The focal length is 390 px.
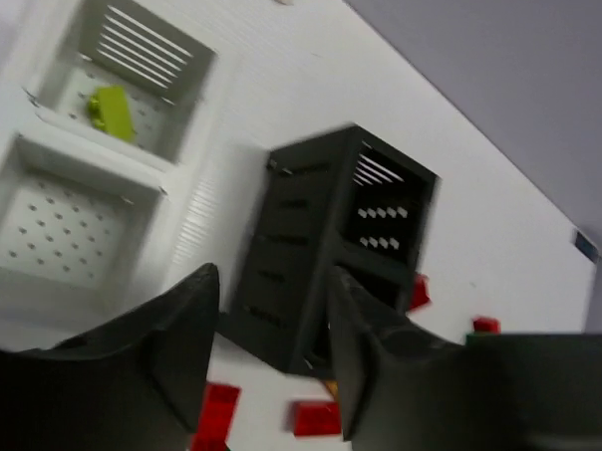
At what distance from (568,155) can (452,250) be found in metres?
0.23

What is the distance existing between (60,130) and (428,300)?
41.9 cm

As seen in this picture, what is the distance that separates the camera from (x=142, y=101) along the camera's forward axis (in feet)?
1.02

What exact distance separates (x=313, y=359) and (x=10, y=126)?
22.9 cm

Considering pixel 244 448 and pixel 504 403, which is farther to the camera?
pixel 244 448

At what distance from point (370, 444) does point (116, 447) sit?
0.145ft

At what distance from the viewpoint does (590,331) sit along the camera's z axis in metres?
0.83

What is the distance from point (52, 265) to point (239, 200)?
171 millimetres

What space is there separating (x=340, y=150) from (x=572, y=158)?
475 millimetres

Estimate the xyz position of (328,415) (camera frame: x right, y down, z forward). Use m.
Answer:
(0.029, 0.205, 0.419)

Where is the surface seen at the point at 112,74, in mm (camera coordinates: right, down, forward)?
(-147, -118, 298)

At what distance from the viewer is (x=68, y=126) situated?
0.19 m

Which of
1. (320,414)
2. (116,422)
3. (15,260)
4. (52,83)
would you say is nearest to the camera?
(116,422)

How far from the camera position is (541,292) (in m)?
0.71

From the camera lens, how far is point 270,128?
0.40 m

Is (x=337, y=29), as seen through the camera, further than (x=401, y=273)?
Yes

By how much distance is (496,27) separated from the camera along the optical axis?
1.396 ft

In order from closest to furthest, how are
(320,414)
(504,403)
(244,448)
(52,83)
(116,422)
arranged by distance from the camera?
(504,403)
(116,422)
(52,83)
(244,448)
(320,414)

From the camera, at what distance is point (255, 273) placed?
0.34 meters

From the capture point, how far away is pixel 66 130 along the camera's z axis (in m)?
0.19

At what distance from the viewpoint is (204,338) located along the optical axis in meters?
0.11

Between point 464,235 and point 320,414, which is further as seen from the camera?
point 464,235

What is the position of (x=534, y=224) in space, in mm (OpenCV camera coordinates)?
(407, -2, 691)
